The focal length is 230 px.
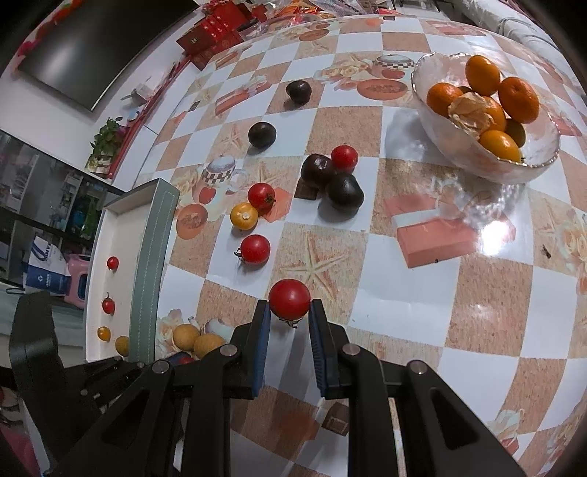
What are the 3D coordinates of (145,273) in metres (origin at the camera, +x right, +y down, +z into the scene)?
(-0.150, 0.024, 0.204)

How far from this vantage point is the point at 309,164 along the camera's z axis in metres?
0.152

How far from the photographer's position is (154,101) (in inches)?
50.72

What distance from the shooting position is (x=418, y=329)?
0.378ft

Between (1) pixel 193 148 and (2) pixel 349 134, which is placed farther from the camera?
(1) pixel 193 148

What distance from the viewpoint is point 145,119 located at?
1299 mm

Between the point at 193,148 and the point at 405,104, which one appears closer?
the point at 405,104

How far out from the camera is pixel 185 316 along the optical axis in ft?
0.645

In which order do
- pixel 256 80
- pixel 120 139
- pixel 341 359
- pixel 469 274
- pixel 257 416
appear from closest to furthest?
pixel 341 359 → pixel 469 274 → pixel 257 416 → pixel 256 80 → pixel 120 139

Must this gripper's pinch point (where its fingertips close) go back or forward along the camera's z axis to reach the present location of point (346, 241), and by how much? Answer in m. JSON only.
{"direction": "forward", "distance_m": 0.021}

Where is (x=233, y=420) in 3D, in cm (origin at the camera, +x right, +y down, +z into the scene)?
(-4.7, 14.5, 14.9)

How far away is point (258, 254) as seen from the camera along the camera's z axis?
15.9cm

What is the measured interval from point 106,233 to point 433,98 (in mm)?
485

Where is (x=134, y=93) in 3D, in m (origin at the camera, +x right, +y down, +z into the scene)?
(-1.300, -1.342, 1.219)

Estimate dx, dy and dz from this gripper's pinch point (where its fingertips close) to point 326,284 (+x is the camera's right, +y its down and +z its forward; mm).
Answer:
(25, -15, 19)

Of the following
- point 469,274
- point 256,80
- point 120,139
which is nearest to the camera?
point 469,274

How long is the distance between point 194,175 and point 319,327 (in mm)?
235

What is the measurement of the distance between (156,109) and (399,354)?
208.6 cm

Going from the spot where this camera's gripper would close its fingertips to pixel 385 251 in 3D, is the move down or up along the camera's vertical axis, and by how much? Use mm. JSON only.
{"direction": "up", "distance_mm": 37}

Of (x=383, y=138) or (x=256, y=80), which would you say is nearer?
(x=383, y=138)

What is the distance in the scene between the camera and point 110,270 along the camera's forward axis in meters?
0.290

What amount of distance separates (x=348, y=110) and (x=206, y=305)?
0.222 m

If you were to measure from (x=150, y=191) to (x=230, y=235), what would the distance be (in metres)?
0.160

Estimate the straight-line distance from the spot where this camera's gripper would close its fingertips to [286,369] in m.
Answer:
0.049

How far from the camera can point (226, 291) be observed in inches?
7.14

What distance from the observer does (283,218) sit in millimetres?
176

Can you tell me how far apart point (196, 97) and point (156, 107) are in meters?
1.629
